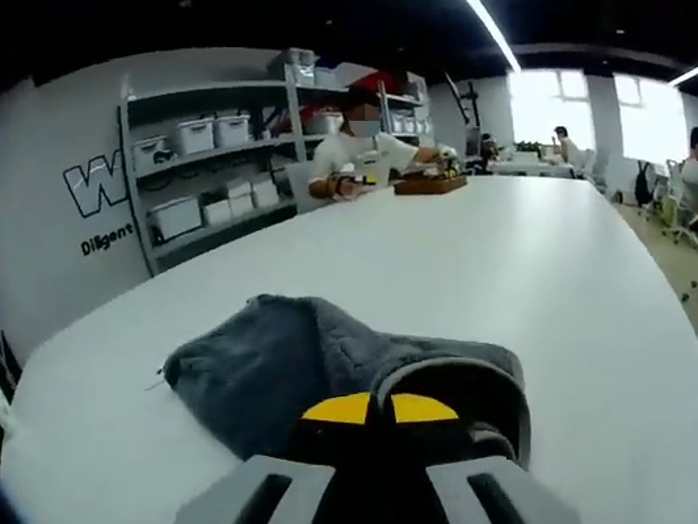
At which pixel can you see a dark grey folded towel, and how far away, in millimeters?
[278, 363], 239 millimeters

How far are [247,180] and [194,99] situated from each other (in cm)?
108.2

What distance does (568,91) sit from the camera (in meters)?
3.459

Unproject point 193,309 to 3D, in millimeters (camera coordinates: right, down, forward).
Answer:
(-297, 86, 464)

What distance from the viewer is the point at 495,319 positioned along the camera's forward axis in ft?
0.916

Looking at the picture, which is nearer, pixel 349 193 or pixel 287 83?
pixel 349 193

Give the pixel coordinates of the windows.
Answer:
(651, 118)

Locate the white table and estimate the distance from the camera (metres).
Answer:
(514, 297), 0.310 metres

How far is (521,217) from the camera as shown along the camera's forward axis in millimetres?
637

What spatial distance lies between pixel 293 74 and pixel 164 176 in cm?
154.0

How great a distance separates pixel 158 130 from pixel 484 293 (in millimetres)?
2721

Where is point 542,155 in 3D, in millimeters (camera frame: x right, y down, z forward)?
(2478, -1425, 2782)

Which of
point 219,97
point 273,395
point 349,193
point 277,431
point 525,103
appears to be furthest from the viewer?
point 525,103

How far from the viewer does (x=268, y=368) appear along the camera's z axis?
23.2cm

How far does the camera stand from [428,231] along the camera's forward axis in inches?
25.26

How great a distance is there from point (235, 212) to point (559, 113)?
6.000 meters

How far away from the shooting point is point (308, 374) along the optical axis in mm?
231

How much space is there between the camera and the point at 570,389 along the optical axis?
6.26 inches

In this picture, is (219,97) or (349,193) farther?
(219,97)

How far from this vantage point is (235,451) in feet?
0.552
